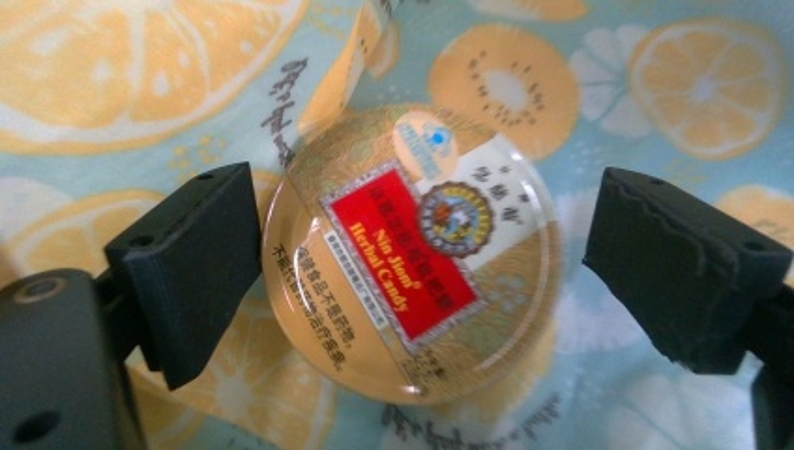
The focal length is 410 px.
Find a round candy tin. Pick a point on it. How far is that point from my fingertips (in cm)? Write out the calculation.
Where the fingertips would meet: at (414, 207), depth ~ 10.8 cm
Round candy tin: at (412, 244), depth ~ 9.4 cm
Forward = object depth - fingertip depth = 9.4 - 10.8 = -1.4 cm
Right of the fingertips ~ -0.1 cm
Down from the fingertips ~ 0.9 cm
Straight-line distance = sqrt(forward**2 + right**2 + down**2) = sqrt((-1.4)**2 + (-0.1)**2 + 0.9**2) = 1.7 cm
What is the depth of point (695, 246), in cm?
6.6
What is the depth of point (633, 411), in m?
0.107
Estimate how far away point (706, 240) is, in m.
0.064
